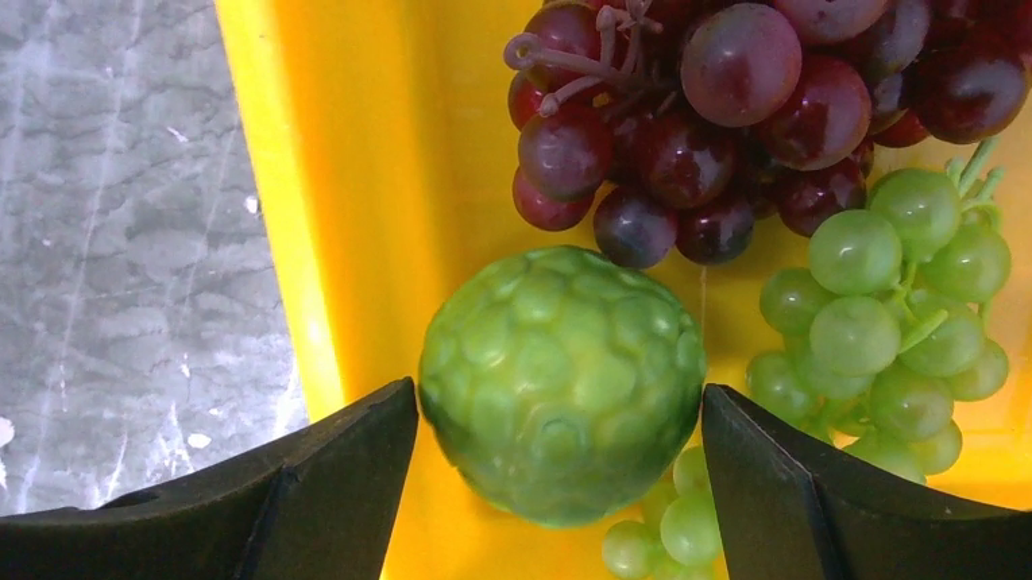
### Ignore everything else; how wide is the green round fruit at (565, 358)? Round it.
6 cm.

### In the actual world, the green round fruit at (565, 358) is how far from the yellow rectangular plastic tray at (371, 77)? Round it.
8 cm.

